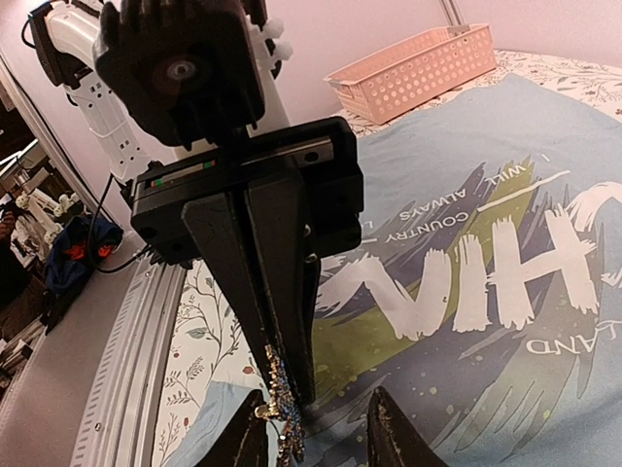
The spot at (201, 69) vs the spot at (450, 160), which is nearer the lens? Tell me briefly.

The spot at (201, 69) is closer to the camera.

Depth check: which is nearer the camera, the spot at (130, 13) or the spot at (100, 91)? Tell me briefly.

The spot at (130, 13), it seems.

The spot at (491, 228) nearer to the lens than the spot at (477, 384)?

No.

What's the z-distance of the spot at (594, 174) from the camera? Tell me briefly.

The depth is 8.2 inches.

